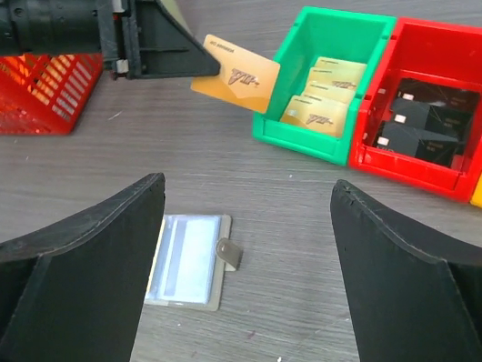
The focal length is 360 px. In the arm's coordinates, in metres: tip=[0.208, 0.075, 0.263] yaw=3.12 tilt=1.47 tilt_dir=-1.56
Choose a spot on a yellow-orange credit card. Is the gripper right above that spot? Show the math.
Yellow-orange credit card: at (244, 84)
Where the gripper would land: (320, 297)
Gap right in the image: about -0.038 m
Gap up in the image: about 0.166 m
Image right, in the arm's axes = (cos(yaw), sin(yaw)) = (cos(3.12), sin(3.12)) = (-1.000, 0.022)
Image up, in the arm's axes = (-sin(yaw), cos(yaw)) = (-0.022, -1.000)
Move = gap right * image right + gap up * image up = -0.038 * (-1.000, 0.022) + 0.166 * (-0.022, -1.000) = (0.034, -0.167) m
Goal = tip + move = (0.208, 0.075) + (0.034, -0.167) = (0.242, -0.092) m
Distance to move = sqrt(0.034^2 + (-0.167)^2) = 0.170 m
Lined up (within 0.02 m)? 0.170 >= 0.02, so no
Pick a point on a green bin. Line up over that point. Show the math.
Green bin: at (340, 35)
Where the gripper would land: (320, 297)
Gap right in the image: about 0.062 m
Gap up in the image: about 0.305 m
Image right, in the arm's axes = (cos(yaw), sin(yaw)) = (cos(3.12), sin(3.12)) = (-1.000, 0.022)
Image up, in the arm's axes = (-sin(yaw), cos(yaw)) = (-0.022, -1.000)
Move = gap right * image right + gap up * image up = 0.062 * (-1.000, 0.022) + 0.305 * (-0.022, -1.000) = (-0.069, -0.304) m
Goal = tip + move = (0.208, 0.075) + (-0.069, -0.304) = (0.139, -0.229) m
Distance to move = sqrt((-0.069)^2 + (-0.304)^2) = 0.312 m
Lined up to begin with (within 0.02 m)? 0.312 >= 0.02, so no
